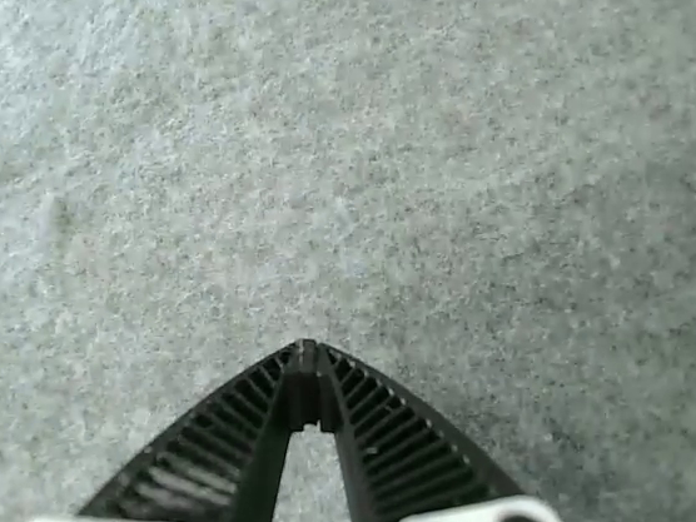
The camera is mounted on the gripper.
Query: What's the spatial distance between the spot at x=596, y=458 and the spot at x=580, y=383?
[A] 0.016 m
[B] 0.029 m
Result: A
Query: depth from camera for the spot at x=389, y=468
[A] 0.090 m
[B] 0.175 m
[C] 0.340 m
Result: A
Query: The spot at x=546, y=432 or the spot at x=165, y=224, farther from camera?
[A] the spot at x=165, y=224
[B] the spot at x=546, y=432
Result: A
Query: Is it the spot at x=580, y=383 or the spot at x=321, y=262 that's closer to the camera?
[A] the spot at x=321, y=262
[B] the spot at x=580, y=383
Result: B
